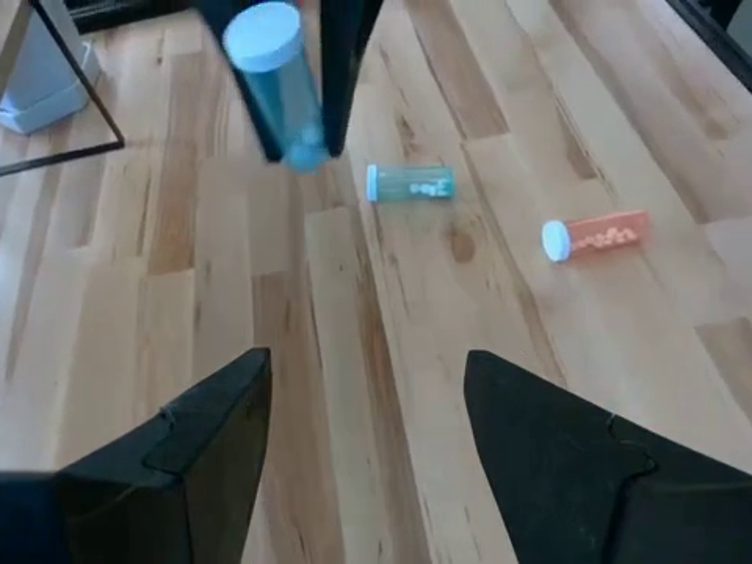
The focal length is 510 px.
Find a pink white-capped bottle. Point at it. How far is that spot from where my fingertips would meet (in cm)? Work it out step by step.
Where the fingertips would meet: at (379, 375), depth ≈ 11.0 cm
Pink white-capped bottle: at (577, 237), depth ≈ 33.3 cm
Ahead = object depth - fingertip depth = 33.3 - 11.0 = 22.3 cm
Right of the fingertips ≈ 15.1 cm
Down from the fingertips ≈ -5.1 cm
Total distance = √(ahead² + right² + down²) = √(22.3² + 15.1² + (-5.1)²) = 27.4 cm
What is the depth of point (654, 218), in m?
0.35
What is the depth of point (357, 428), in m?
0.30
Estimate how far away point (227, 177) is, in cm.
43.2
